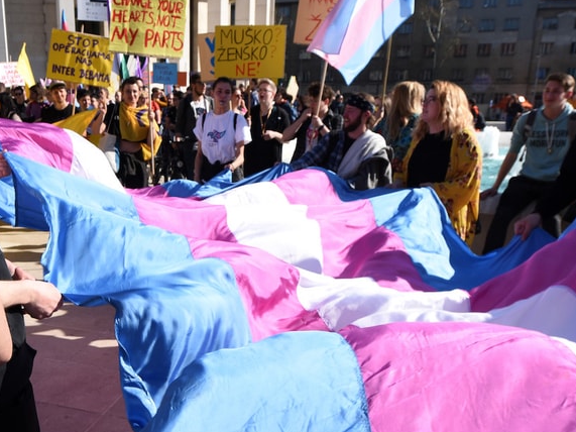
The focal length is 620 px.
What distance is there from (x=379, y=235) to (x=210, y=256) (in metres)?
1.47

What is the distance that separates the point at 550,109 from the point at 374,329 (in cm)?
424

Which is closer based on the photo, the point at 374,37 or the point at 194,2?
the point at 374,37

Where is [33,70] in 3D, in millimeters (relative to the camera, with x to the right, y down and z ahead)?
(-10721, -6158, 25231)

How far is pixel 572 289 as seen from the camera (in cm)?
271

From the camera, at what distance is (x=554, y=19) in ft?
193

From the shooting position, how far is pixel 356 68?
602cm

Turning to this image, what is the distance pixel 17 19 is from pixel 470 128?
25054 mm

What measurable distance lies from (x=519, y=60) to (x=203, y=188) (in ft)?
192

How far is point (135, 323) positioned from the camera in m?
2.16

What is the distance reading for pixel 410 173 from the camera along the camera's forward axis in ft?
17.3

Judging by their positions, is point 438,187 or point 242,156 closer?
point 438,187

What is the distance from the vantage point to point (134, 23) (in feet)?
31.2

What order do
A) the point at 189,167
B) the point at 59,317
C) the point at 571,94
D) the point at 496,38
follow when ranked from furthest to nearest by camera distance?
the point at 496,38, the point at 189,167, the point at 571,94, the point at 59,317

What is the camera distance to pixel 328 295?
298cm

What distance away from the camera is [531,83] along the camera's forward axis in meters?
58.3

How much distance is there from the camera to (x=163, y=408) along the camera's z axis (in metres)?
1.48

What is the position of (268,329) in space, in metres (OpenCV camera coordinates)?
(-0.09, 0.49, 2.64)

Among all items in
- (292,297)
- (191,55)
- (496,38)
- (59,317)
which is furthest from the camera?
(496,38)

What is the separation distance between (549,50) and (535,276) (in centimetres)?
6090

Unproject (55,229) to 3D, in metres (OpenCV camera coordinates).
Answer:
(-1.12, 0.06, 2.84)

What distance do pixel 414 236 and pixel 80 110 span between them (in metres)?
7.50

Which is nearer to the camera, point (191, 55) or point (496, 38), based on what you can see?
point (191, 55)
